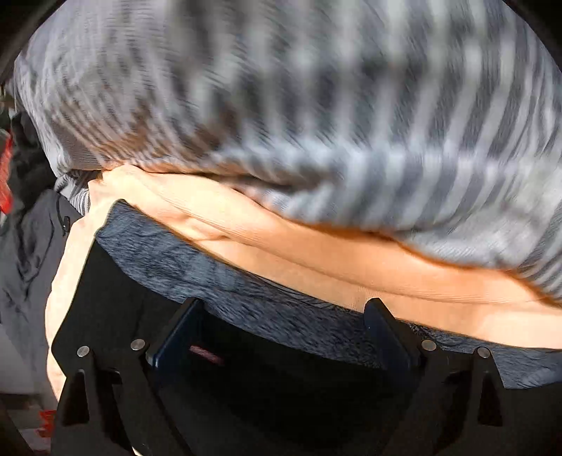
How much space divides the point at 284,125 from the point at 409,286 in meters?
0.109

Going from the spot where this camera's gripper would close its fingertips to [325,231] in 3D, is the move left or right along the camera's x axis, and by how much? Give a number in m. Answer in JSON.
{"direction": "right", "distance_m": 0.024}

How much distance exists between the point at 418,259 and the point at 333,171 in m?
0.079

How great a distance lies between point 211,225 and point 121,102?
0.343 feet

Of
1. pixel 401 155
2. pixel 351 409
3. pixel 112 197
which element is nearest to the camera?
pixel 401 155

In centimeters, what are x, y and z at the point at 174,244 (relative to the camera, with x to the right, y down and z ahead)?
(-7.6, 0.4, 13.9)

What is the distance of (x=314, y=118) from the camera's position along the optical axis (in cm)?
7.1

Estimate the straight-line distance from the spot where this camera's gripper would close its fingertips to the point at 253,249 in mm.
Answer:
34

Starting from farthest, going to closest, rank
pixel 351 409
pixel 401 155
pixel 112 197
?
1. pixel 112 197
2. pixel 351 409
3. pixel 401 155

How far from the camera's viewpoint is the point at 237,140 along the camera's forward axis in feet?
0.304

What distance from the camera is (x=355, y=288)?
11.9 cm

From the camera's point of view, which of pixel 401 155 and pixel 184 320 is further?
pixel 184 320

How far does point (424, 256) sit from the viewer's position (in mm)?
107

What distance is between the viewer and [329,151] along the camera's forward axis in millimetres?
77

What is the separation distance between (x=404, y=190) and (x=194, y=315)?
11.6 centimetres

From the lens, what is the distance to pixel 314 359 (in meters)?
0.106

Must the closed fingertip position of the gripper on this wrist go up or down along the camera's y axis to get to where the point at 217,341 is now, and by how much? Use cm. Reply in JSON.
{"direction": "down", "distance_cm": 2.6}

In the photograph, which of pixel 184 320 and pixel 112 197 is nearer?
pixel 184 320

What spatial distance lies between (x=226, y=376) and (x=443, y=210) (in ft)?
0.463

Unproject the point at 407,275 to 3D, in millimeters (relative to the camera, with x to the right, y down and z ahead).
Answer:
(73, 21, 112)

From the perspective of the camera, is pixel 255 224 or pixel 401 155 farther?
pixel 255 224

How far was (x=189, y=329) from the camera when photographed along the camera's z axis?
0.095 meters

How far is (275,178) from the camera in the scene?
0.338 ft

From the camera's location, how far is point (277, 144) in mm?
85

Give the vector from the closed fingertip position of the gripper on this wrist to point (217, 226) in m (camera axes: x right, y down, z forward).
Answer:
(-0.042, -0.043, 0.003)

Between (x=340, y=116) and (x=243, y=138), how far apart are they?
1.77 inches

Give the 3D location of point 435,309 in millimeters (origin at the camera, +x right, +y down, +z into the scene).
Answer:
(94, 44, 105)
